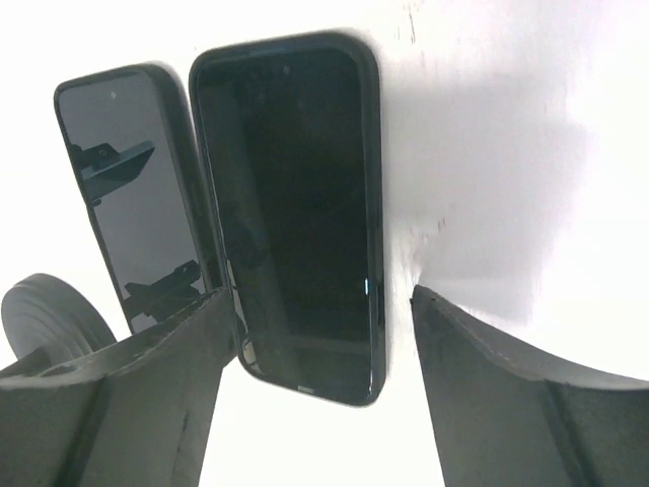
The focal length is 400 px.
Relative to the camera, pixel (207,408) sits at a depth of 12.0 cm.
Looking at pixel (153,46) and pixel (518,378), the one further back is pixel (153,46).
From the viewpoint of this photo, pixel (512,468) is 7.2 cm away.
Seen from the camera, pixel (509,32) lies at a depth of 11.5 cm.
